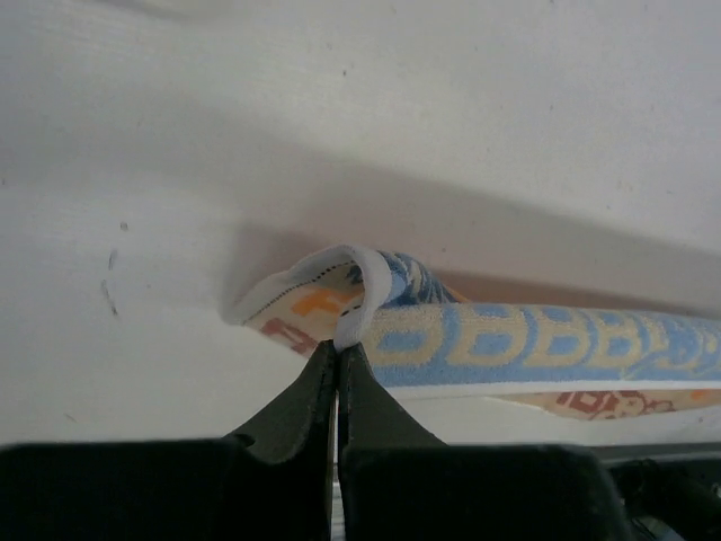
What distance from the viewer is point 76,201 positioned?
9.92 inches

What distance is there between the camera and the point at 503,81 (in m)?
0.314

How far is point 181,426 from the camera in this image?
0.318 meters

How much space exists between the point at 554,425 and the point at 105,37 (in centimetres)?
48.3

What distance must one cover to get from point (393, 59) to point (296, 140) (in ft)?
0.271

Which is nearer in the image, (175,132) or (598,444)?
(175,132)

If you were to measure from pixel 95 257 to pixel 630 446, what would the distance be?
1.858ft

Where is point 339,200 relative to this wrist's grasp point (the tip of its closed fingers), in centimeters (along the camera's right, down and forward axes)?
(-1.1, -7.5, 15.4)

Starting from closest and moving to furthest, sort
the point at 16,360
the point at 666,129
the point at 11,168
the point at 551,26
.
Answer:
the point at 11,168 → the point at 16,360 → the point at 551,26 → the point at 666,129

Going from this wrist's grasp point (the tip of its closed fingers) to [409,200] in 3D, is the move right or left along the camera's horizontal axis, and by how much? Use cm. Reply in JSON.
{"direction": "right", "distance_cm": 3.8}

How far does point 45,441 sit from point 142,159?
194 mm

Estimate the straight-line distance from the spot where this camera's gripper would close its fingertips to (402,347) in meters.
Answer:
0.027

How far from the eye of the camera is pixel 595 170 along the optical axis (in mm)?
365

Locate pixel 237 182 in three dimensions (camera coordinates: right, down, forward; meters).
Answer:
(-0.083, -0.058, 0.277)

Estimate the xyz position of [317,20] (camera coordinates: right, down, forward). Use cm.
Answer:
(-3.1, -15.3, 26.3)

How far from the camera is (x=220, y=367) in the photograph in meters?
0.313

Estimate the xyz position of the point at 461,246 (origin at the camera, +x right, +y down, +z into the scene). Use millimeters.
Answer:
(74, -22, 346)

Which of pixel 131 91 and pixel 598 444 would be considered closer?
pixel 131 91

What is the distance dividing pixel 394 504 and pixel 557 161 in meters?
0.368

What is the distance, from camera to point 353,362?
4.71 inches

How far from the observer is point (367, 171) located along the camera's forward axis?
0.303 metres

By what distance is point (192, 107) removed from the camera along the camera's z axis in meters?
0.256

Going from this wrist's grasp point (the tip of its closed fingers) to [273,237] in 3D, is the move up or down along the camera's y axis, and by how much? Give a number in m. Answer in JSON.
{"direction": "up", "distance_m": 0.049}

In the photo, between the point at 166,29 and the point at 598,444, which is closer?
the point at 166,29

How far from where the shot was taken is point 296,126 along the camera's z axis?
0.278m

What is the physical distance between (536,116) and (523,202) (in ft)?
0.214

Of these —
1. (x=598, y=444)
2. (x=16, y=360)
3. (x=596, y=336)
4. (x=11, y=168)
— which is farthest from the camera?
(x=598, y=444)
